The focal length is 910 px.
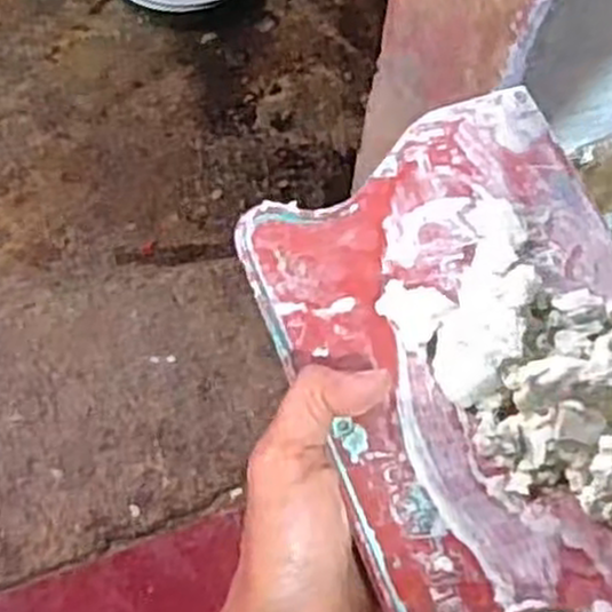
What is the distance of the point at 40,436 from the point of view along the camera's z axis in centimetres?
80.5

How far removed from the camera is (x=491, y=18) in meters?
0.483

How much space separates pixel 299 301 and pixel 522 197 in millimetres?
103

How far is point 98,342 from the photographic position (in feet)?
2.845

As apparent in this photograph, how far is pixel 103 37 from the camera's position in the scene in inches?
43.68

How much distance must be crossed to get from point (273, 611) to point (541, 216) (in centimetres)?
18.4

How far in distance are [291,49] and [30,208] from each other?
0.382 m

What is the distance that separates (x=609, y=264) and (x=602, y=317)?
0.099ft

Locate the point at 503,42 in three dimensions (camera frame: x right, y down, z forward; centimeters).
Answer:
(10.5, -14.0, 48.0)

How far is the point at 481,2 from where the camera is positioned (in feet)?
1.595

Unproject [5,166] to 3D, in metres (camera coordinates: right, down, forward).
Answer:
(-0.338, -0.157, 0.989)

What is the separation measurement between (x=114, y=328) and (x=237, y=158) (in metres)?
0.261

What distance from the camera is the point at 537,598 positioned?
1.054 ft

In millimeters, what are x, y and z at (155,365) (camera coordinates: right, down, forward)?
(-144, 55, 859)

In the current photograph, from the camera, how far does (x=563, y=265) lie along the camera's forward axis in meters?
0.363

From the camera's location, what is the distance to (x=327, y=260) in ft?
1.160

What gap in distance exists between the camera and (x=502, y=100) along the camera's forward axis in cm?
38.9

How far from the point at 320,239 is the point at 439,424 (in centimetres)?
8.3
